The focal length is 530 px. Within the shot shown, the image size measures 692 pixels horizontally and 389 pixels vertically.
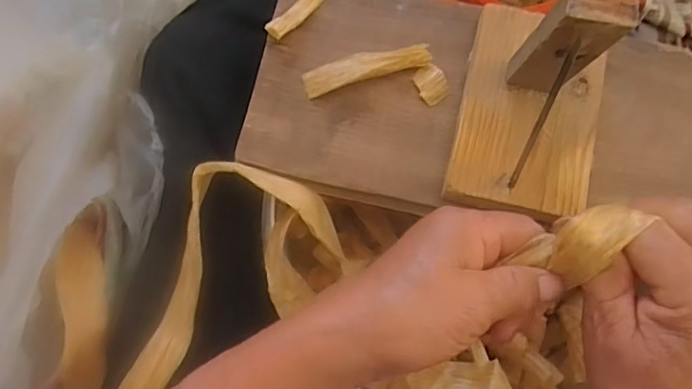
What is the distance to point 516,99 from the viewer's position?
1.159 ft

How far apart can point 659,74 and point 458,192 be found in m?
0.178

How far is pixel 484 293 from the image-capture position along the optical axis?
236mm

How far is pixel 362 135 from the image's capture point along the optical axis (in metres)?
0.370

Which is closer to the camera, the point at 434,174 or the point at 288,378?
the point at 288,378

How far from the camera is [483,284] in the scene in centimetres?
23.9

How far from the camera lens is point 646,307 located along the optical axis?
226 millimetres

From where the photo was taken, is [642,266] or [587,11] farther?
[587,11]

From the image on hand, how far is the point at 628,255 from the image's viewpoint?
235 millimetres

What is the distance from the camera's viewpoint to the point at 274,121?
36.9 centimetres

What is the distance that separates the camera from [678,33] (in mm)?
707

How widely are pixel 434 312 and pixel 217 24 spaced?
30.9cm

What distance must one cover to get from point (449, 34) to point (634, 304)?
0.231 metres

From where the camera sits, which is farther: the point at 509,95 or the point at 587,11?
the point at 509,95

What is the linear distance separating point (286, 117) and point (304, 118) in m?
0.012

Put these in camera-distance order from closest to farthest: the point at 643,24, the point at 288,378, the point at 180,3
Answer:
the point at 288,378
the point at 180,3
the point at 643,24

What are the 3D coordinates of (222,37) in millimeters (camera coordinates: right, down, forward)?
(-96, -122, 417)

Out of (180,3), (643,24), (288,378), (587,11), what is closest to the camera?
(288,378)

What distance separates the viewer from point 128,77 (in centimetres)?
39.7

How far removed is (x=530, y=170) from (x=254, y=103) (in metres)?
0.190

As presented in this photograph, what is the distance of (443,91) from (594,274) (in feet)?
0.583

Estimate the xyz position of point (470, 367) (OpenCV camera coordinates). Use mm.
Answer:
(83, 115, 356)

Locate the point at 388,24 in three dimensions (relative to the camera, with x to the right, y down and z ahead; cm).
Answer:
(3.1, -12.4, 39.0)
